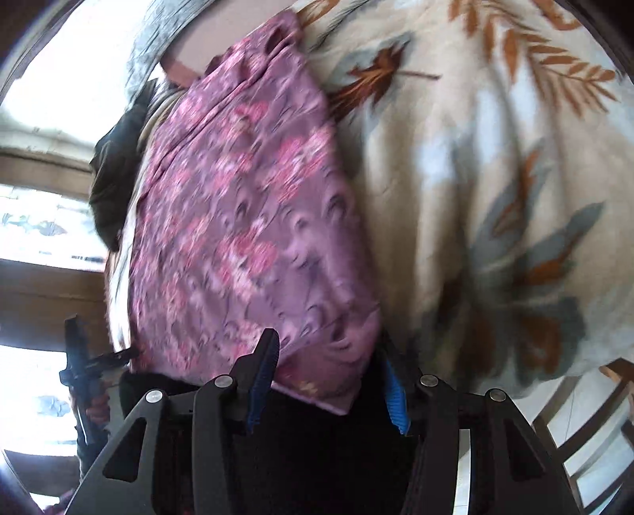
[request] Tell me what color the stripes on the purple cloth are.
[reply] The purple cloth doesn't have stripes; it has a pattern of pink flowers and swirls.
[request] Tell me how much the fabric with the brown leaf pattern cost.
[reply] I can't tell from the photo how much the leaf-patterned fabric cost.
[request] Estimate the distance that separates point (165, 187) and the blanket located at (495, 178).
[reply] ~16in
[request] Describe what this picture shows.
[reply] A black gripper is in front of a purple floral cloth and a cream fabric with a leaf pattern, with bright windows on the left and part of a wooden chair at the lower right.
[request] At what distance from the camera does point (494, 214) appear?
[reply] ~4in
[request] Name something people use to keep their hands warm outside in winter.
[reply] Mittens or gloves.
